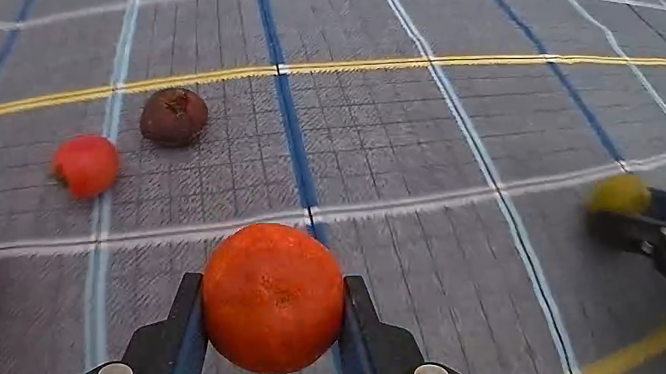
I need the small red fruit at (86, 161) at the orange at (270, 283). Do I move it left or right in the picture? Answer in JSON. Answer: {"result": "right"}
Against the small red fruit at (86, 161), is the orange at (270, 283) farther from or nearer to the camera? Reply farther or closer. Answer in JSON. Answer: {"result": "closer"}
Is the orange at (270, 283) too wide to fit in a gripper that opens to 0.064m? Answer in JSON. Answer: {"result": false}
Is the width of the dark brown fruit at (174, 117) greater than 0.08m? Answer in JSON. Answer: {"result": false}
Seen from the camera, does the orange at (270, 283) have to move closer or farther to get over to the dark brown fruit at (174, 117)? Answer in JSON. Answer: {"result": "farther"}
